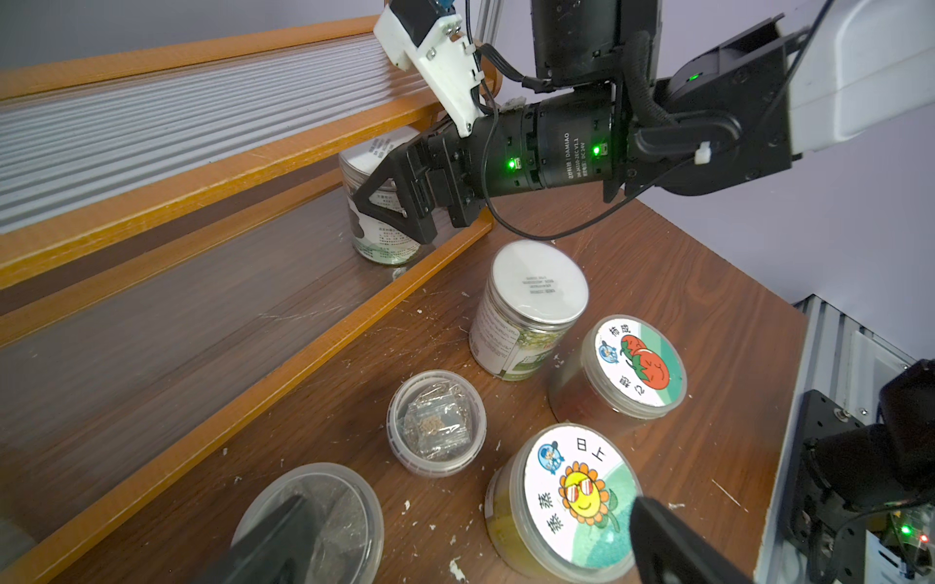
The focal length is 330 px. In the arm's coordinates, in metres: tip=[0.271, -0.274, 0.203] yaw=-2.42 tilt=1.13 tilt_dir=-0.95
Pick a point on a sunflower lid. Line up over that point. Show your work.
Sunflower lid: pixel (579, 479)
Where the gripper would land: (419, 551)
Offset right in the picture ≈ 0.090 m
Offset up in the picture ≈ 0.031 m
Picture right, in the arm's axes = (cos(yaw), sin(yaw)) = (cos(-2.42), sin(-2.42)) = (-0.751, -0.661)
Picture up, in the arm's axes = (-sin(yaw), cos(yaw)) = (0.661, -0.751)
Move = offset right × picture right + offset up × picture up = 0.090 × (-0.751, -0.661) + 0.031 × (0.661, -0.751) = (-0.047, -0.083) m
Target = tip + move = (0.271, -0.274) + (-0.047, -0.083) = (0.224, -0.357) m
Length of the move = √((-0.047)² + (-0.083)²) = 0.095 m
Lined up before the move (within 0.02 m)? 0.095 ≥ 0.02, so no
